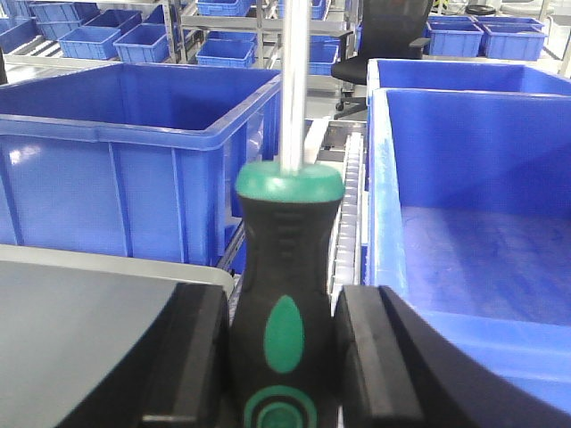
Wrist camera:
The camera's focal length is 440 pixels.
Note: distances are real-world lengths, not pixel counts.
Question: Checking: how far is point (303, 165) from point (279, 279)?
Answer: 2.9 centimeters

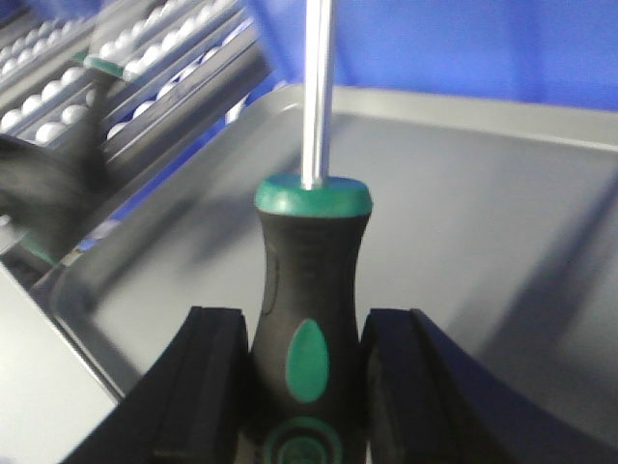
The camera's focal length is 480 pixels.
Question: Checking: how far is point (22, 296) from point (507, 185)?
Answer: 31.5 centimeters

